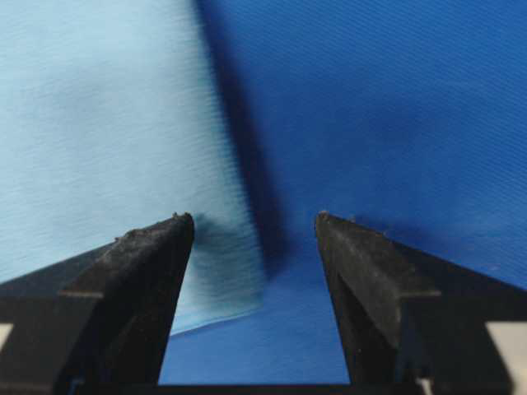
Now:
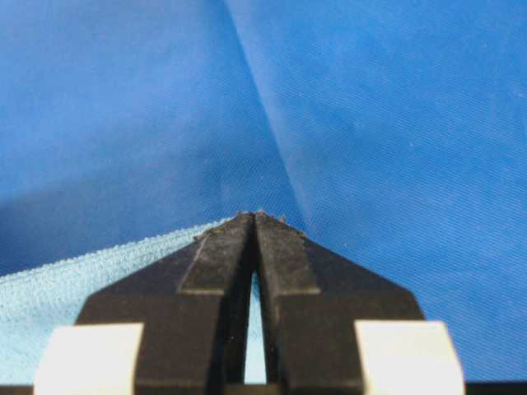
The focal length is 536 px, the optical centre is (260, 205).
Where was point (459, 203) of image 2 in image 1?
out of view
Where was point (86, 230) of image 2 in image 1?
out of view
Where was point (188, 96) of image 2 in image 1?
out of view
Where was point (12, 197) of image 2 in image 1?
out of view
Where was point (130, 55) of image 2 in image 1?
out of view
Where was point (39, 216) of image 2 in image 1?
out of view
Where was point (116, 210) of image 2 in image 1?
out of view
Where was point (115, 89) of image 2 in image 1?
out of view
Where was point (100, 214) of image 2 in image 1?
out of view
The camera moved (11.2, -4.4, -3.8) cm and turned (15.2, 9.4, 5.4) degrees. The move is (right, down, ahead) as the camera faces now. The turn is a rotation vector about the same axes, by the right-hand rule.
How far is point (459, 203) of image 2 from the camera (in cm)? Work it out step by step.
In image 1: out of view, so can't triangulate
Depth by eye ≈ 25.4 cm
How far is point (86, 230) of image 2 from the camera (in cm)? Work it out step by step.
In image 1: out of view, so can't triangulate
Depth by eye ≈ 24.0 cm
